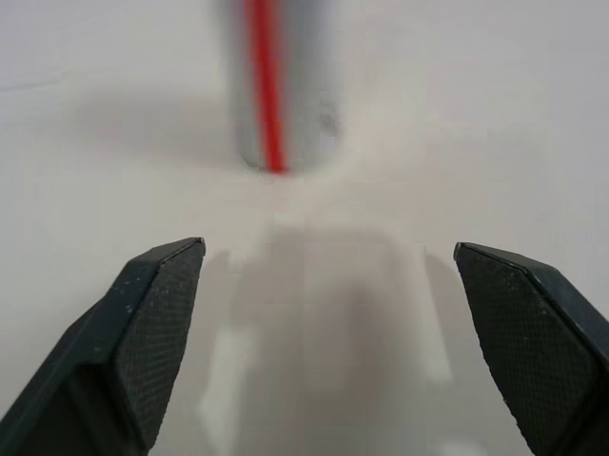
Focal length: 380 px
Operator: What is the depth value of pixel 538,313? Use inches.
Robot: Looks like 2.7 in.
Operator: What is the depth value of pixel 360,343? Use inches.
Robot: Looks like 4.7 in.
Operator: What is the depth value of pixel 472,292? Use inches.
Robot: Looks like 3.7 in.
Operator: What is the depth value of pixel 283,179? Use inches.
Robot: Looks like 6.3 in.
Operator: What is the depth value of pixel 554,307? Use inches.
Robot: Looks like 2.6 in.
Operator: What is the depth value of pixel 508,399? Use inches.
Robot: Looks like 3.0 in.
